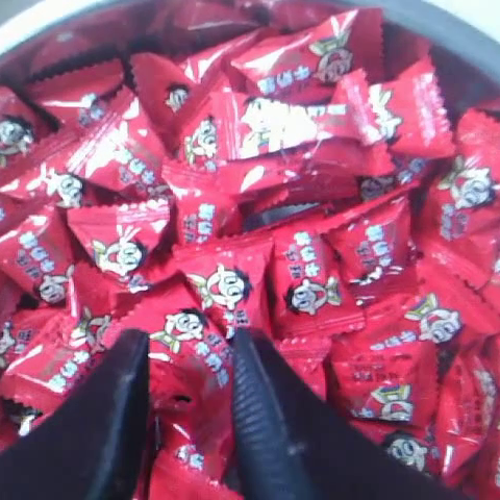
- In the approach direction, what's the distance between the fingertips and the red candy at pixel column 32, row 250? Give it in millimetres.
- Looks like 41 millimetres.
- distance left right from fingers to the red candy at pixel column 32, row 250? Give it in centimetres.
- It's 4.7 centimetres to the left.
